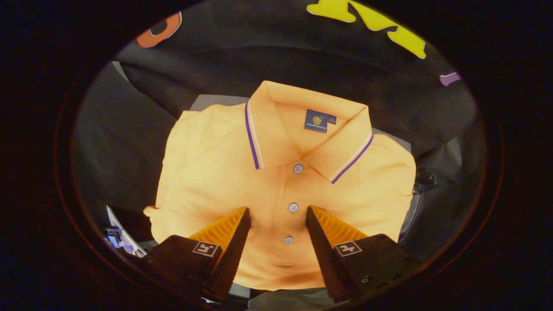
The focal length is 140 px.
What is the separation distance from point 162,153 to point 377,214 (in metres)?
1.076

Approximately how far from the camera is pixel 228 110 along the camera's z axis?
0.151 m

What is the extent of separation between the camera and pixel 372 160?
138mm

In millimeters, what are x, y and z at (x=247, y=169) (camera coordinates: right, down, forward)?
(-33, 14, 134)

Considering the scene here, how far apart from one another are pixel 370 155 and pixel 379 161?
0.017 m

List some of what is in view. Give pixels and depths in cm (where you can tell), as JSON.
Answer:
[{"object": "grey worktop", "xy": [207, 102]}, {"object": "folded orange polo shirt", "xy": [207, 172], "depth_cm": 13.2}]

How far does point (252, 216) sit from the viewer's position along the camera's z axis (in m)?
0.123

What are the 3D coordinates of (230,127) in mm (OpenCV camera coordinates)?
(-55, -39, 144)

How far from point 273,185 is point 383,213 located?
0.475ft

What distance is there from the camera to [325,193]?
0.130 meters

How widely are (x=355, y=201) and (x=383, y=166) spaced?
63 millimetres

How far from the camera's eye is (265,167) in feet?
0.440

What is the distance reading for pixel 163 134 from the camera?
0.641 metres

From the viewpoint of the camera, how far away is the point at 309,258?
0.112m

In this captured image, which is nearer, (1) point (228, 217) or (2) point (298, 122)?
(1) point (228, 217)

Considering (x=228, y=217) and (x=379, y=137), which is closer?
(x=228, y=217)

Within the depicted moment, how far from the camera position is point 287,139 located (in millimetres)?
139
